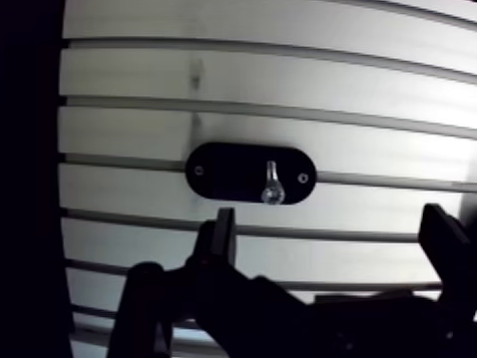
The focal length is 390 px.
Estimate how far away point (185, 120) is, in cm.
30.4
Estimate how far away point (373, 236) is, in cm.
33.2
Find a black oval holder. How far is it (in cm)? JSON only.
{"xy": [225, 165], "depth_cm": 29.8}
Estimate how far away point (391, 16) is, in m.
0.292
